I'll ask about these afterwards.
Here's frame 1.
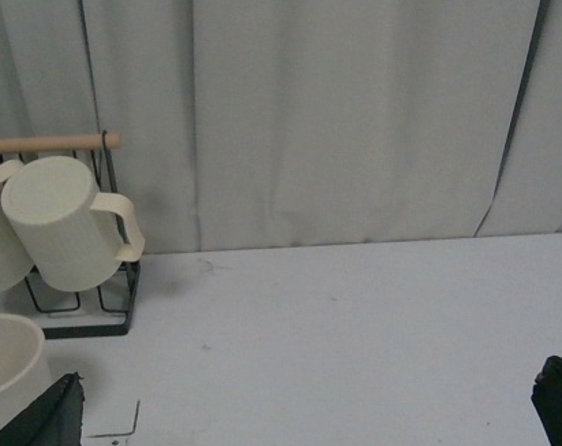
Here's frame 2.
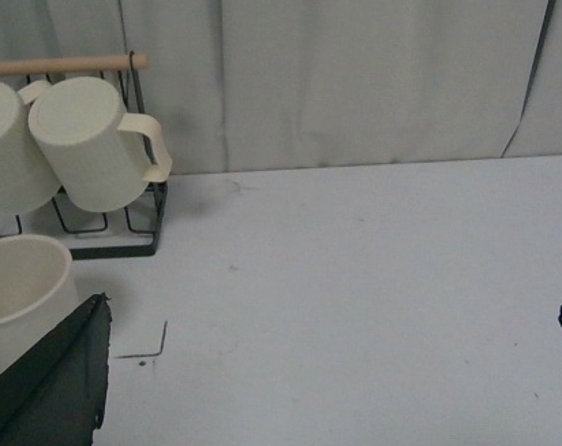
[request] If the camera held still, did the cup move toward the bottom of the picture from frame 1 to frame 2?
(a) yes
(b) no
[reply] b
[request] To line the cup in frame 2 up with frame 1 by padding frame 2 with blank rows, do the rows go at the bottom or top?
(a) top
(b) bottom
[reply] a
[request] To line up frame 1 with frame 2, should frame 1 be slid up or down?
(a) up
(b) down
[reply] a
